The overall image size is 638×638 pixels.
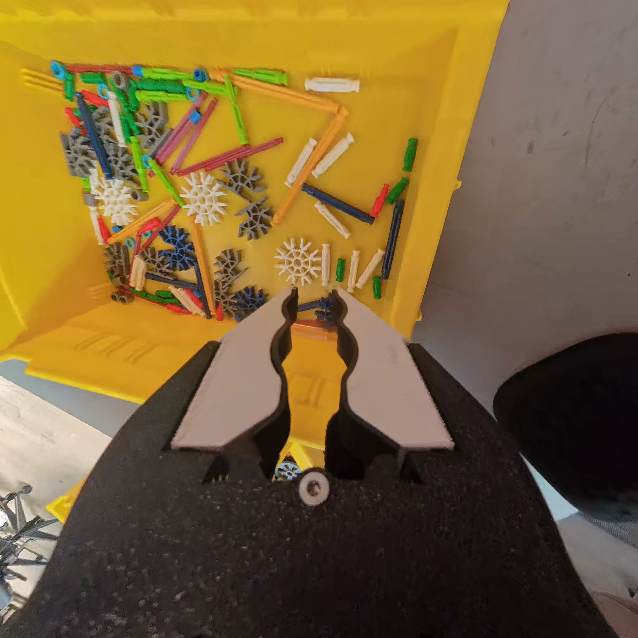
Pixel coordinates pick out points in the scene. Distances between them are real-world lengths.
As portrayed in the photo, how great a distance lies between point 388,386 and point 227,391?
0.047 metres

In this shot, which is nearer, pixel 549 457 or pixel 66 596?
pixel 66 596

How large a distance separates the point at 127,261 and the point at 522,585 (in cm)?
30.9

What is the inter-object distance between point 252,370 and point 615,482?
315 mm

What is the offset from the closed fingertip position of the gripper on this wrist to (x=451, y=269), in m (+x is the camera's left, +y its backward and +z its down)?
(-0.097, -0.044, -0.022)

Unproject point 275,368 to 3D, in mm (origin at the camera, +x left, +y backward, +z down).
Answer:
(14, -85, 16)

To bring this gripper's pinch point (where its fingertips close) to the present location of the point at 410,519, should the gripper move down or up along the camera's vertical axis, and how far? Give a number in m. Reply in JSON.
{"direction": "down", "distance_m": 0.050}

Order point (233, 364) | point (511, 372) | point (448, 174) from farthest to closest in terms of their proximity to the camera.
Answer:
point (511, 372)
point (448, 174)
point (233, 364)

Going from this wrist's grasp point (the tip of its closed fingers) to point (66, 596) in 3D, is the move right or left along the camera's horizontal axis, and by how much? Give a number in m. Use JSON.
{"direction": "left", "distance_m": 0.039}

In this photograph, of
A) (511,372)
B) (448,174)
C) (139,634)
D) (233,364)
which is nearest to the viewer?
(139,634)

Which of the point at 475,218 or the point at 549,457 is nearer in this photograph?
the point at 475,218

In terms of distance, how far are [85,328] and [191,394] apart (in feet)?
0.736

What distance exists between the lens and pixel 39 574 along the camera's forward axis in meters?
3.043

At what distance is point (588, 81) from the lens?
142 millimetres

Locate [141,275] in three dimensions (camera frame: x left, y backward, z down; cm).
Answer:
(16.4, -24.8, -4.0)

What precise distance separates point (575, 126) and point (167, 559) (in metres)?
0.248

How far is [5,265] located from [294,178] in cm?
21.4

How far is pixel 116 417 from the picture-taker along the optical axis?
370 millimetres

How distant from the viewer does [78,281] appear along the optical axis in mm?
236

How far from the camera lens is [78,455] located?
184.4cm

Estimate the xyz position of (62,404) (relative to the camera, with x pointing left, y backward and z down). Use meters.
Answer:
(0.371, -0.387, 0.124)

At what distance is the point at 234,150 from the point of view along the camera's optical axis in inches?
7.34

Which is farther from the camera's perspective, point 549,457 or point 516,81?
point 549,457

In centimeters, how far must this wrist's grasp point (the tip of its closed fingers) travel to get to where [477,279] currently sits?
12.4

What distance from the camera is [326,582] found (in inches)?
1.62

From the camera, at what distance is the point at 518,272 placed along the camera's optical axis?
188 mm

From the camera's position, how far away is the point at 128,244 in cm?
24.2
